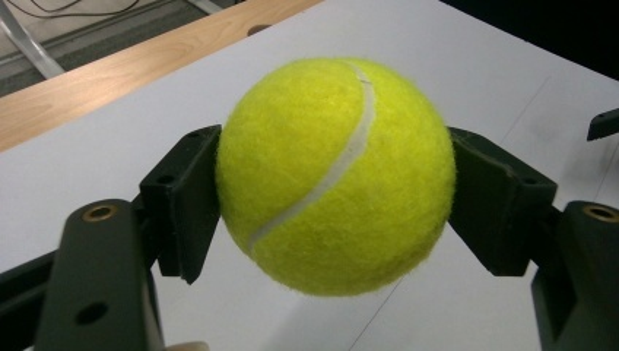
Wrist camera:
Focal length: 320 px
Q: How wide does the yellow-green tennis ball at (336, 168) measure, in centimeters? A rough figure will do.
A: 7 cm.
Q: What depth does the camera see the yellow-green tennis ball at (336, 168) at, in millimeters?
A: 73 mm.
